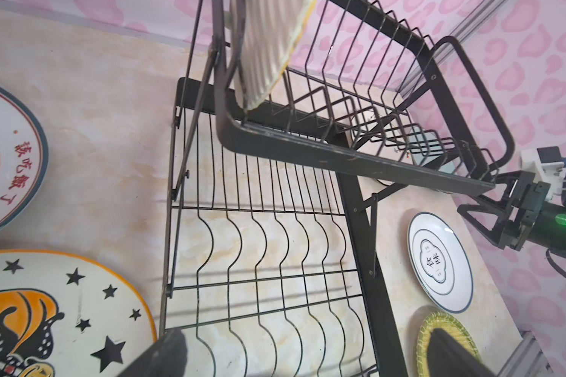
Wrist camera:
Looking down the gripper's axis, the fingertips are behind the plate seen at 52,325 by ten centimetres.
